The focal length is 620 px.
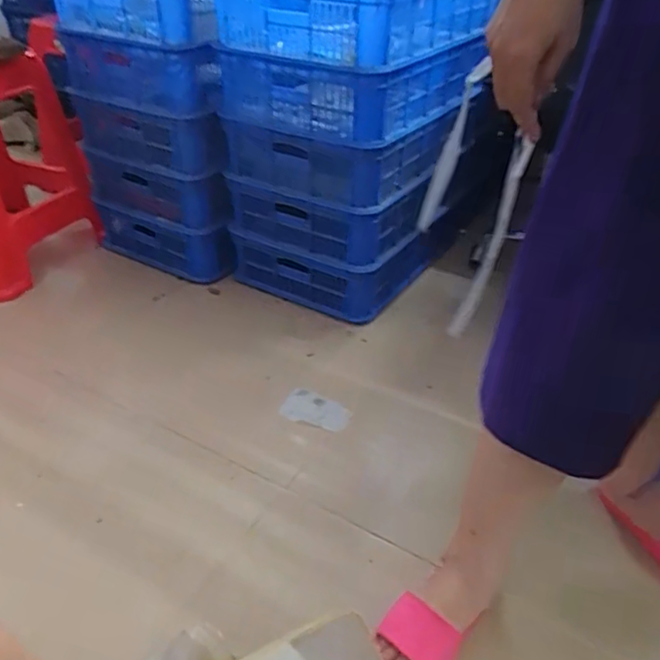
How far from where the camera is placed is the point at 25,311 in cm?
153.1

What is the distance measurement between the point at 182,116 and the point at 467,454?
36.99 inches

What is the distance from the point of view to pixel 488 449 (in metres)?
1.100

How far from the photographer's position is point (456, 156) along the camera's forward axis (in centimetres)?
157.5

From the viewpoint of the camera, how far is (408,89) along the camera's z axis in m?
1.253

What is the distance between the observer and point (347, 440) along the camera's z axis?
3.754ft

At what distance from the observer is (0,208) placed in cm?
143.9

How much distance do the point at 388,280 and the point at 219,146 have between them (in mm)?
484

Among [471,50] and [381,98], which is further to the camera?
[471,50]

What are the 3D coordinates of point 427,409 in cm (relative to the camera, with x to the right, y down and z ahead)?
(19.0, 15.4, 119.8)

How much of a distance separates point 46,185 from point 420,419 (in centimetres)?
129.1

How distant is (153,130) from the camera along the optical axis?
141.9 centimetres

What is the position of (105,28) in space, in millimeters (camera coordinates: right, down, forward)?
(-482, -646, 1329)

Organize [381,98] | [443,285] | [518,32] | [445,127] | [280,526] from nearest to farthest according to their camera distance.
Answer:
[518,32] → [280,526] → [381,98] → [445,127] → [443,285]

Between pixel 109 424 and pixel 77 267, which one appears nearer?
pixel 109 424

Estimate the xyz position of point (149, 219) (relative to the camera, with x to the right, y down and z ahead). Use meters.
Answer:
(-0.447, -0.273, 1.533)

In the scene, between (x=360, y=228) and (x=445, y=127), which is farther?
(x=445, y=127)

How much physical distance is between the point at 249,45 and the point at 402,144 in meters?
0.369

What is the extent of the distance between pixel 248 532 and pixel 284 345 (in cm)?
49.6

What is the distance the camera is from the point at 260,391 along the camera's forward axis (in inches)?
49.18

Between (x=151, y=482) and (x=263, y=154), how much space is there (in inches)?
27.97

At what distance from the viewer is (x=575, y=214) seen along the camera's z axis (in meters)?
0.556

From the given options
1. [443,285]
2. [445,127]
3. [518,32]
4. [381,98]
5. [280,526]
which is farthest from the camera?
[443,285]
